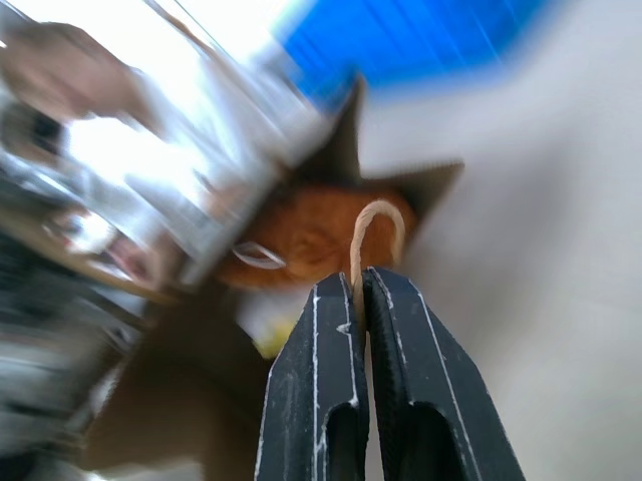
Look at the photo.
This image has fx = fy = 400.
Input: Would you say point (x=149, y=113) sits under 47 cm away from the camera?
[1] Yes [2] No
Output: 2
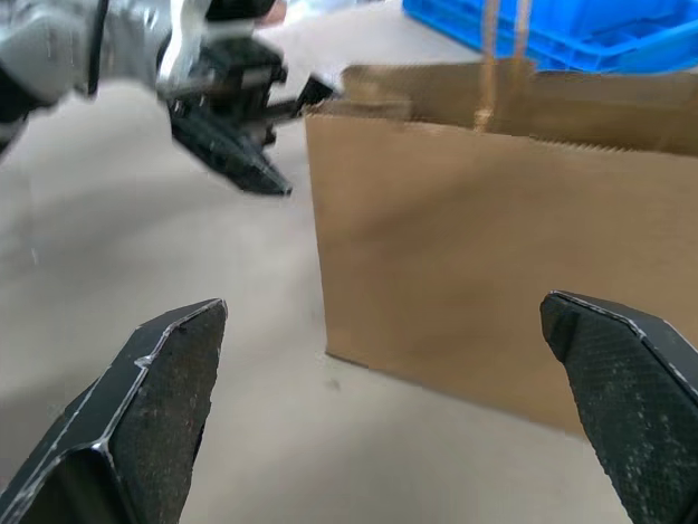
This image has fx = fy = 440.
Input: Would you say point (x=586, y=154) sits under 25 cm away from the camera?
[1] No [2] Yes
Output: 2
